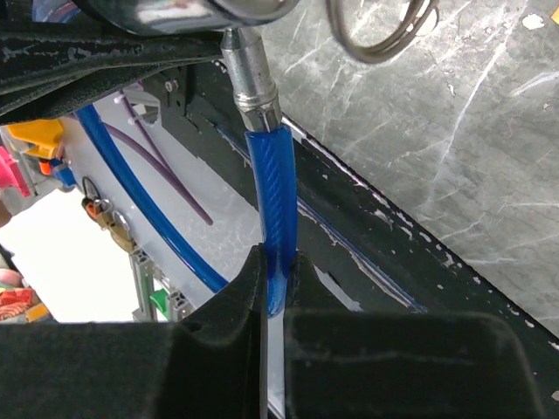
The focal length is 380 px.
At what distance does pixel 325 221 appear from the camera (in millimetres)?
322

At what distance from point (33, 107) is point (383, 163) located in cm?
19.7

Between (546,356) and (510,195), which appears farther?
(546,356)

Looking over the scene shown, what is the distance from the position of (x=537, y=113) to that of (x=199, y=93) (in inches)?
11.17

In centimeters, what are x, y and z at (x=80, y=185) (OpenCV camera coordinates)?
(-43.9, -5.3, 86.0)

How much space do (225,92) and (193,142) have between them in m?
0.09

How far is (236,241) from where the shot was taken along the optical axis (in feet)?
1.49

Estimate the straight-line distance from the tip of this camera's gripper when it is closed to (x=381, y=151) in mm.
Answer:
133

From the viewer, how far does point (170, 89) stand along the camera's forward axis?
0.38 meters

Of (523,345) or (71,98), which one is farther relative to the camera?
(523,345)

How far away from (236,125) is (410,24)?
185mm

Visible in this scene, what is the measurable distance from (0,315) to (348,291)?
108.26 inches

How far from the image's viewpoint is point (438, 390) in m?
0.03

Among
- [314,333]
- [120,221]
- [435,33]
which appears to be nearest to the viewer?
[314,333]

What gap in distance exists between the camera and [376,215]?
279mm

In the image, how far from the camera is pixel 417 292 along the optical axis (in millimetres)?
287

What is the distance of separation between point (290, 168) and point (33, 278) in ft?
9.25

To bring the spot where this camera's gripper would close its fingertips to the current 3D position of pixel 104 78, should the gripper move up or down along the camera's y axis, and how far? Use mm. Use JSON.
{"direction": "up", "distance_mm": 57}

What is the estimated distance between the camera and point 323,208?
31.7 centimetres

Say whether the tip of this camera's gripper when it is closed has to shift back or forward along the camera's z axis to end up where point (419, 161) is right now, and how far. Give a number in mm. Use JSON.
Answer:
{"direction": "forward", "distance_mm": 83}

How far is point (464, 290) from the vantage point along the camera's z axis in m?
0.25

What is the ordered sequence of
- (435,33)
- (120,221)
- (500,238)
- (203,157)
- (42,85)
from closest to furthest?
(42,85)
(435,33)
(500,238)
(203,157)
(120,221)

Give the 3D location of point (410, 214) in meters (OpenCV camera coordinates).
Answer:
(0.091, 0.003, 0.257)

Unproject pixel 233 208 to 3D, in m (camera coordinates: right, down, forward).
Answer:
(-0.050, -0.002, 0.420)

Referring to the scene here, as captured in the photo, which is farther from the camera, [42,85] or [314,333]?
[42,85]

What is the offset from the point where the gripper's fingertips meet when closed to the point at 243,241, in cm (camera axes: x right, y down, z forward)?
(-4.4, 1.9, 29.3)

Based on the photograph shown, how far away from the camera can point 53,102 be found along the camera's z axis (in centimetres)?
12.3
